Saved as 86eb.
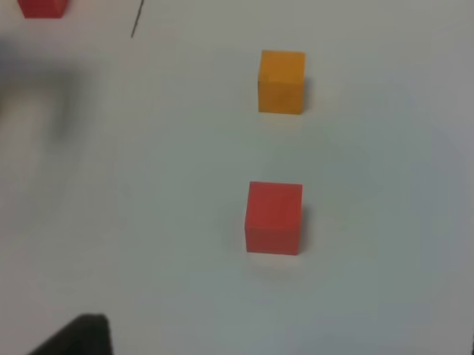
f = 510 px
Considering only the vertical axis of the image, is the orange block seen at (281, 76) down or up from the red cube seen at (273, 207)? Up.
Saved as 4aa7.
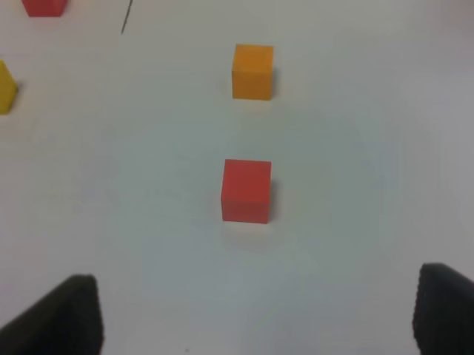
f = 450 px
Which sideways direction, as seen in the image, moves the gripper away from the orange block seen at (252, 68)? Left.
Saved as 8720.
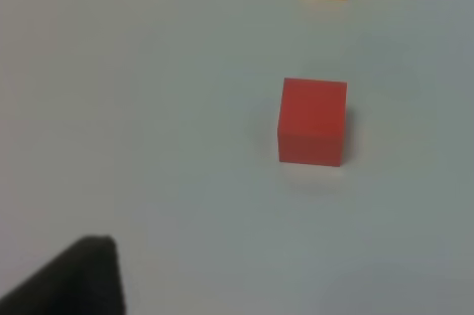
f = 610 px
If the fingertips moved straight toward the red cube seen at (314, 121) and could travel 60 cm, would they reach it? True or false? True.
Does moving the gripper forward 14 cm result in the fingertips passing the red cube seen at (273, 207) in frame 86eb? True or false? False.
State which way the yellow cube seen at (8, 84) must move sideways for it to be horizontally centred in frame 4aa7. Right.
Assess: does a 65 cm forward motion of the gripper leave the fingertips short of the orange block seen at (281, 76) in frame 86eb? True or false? False.
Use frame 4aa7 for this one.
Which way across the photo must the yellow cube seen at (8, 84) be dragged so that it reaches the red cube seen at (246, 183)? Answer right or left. Right.
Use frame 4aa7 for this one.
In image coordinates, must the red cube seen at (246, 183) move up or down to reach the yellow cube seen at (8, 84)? Up.
